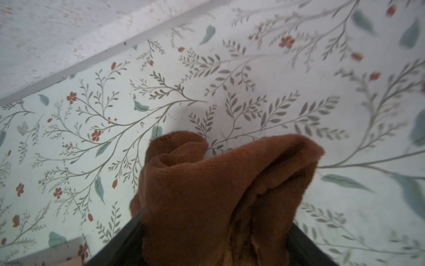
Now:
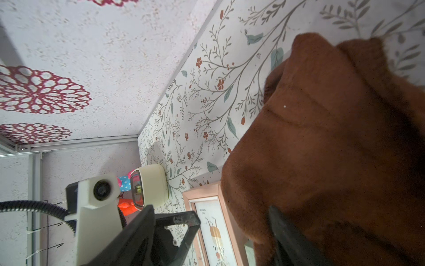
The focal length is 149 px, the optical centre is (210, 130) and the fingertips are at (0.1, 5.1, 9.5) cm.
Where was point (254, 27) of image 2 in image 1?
[142, 97]
